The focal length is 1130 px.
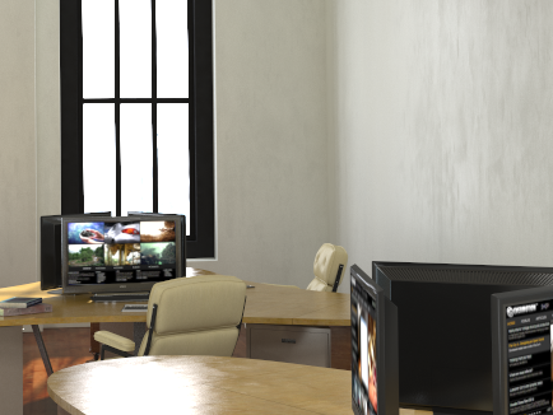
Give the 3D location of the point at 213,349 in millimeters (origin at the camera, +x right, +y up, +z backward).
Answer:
(-360, -789, -6363)

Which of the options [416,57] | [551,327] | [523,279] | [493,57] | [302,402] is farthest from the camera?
[416,57]

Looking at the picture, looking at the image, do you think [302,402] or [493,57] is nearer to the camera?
[302,402]

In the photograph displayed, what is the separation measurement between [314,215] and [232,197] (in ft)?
2.86

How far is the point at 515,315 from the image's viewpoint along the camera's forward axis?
10.2ft

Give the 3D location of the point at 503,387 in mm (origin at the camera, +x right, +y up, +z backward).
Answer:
(591, -470, -3083)

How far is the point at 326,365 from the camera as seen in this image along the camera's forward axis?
6899 mm

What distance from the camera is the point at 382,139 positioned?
32.4 ft

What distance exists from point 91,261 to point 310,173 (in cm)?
469

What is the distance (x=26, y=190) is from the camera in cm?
1098

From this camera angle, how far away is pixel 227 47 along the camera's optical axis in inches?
455

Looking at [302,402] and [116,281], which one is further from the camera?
[116,281]

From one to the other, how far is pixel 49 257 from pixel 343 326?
85.7 inches

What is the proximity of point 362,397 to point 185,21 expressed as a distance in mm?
16528

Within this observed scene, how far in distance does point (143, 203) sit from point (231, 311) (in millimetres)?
13195

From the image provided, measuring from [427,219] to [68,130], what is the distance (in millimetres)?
4308

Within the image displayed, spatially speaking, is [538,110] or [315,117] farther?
[315,117]

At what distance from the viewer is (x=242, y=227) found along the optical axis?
11.7m

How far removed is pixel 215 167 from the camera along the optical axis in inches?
457

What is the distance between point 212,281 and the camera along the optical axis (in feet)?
20.4

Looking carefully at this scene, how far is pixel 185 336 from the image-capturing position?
6210mm

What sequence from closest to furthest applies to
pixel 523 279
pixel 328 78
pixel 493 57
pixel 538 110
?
pixel 523 279, pixel 538 110, pixel 493 57, pixel 328 78

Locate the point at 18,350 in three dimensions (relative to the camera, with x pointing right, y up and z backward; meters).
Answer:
(-1.61, -0.89, -6.97)
